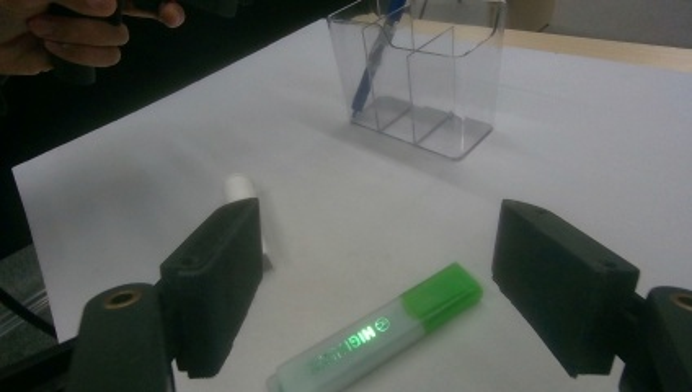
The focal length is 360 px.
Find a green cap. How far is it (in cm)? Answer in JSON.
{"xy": [448, 293], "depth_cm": 18.9}
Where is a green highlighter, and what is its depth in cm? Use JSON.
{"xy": [345, 356], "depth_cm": 17.4}
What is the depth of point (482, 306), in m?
0.194
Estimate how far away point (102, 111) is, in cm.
51.1
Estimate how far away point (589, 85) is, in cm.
32.6
